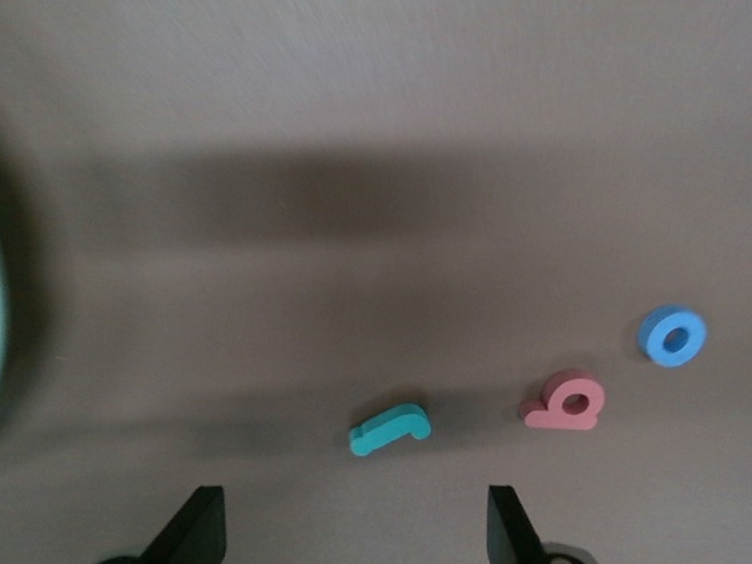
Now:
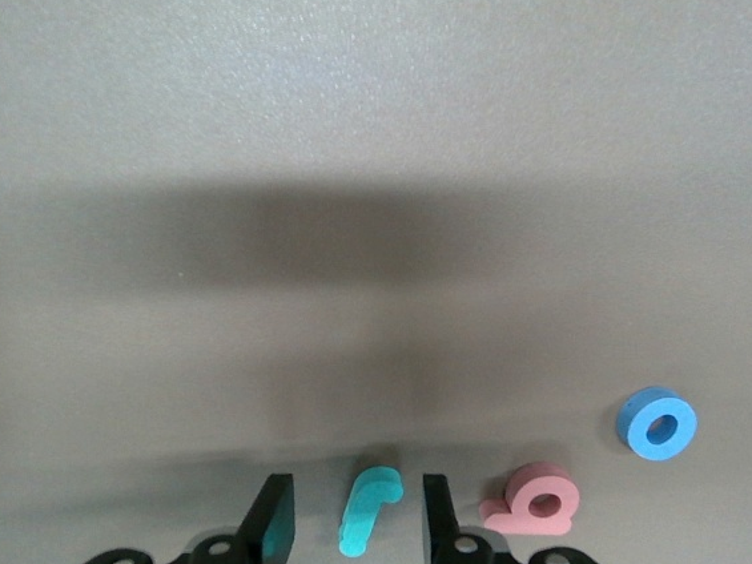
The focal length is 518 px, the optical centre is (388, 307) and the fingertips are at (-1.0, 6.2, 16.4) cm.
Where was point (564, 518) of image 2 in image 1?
[592, 414]
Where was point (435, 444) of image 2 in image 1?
[467, 364]
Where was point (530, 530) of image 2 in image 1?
[563, 425]
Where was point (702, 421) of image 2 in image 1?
[710, 332]
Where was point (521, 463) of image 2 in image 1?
[555, 370]
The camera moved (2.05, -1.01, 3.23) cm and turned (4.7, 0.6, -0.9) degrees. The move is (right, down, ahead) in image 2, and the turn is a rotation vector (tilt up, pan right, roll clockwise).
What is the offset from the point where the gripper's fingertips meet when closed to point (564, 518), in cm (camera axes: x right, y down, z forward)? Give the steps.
Same point in image 1: (592, 414)
Lens distortion: small
With the camera's turn undone = (592, 414) rotated by (-4.7, -0.6, 0.9) degrees = (588, 462)
Disparity in y = 462 - 518 = -56 px
Pixels from centre = 462 - 307 = 155 px
Depth = (focal length * move down - pixels from centre * move ahead) / disparity = (518 * (-1.01) - 155 * 3.23) / (-56) = (-523.18 - 500.65) / (-56) = -1023.83 / (-56) = 18.3 cm
Right of the camera = (x - centre x) * depth / focal length = (564 - 388) * 18.3 / 518 = 6.2 cm
Down from the camera = (y - centre y) * depth / focal length = (518 - 307) * 18.3 / 518 = 7.5 cm
From the fingertips = (right, down, depth) - fingertips = (6.2, 7.5, 18.3) - (-1.0, 6.2, 16.4) = (7.2, 1.3, 1.9) cm
Between the fingers? no
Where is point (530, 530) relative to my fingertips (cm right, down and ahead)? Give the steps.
Same point in image 1: (563, 425)
Lens distortion: small
With the camera's turn undone = (563, 425) rotated by (-4.7, -0.6, 0.9) degrees = (559, 473)
Disparity in y = 473 - 530 = -57 px
Pixels from centre = 473 - 307 = 166 px
Depth = (focal length * move down - pixels from centre * move ahead) / disparity = (518 * (-1.01) - 166 * 3.23) / (-57) = (-523.18 - 536.18) / (-57) = -1059.36 / (-57) = 18.6 cm
Right of the camera = (x - centre x) * depth / focal length = (530 - 388) * 18.6 / 518 = 5.1 cm
Down from the camera = (y - centre y) * depth / focal length = (530 - 307) * 18.6 / 518 = 8.0 cm
From the fingertips = (right, down, depth) - fingertips = (5.1, 8.0, 18.6) - (-1.0, 6.2, 16.4) = (6.1, 1.8, 2.2) cm
Between the fingers? no
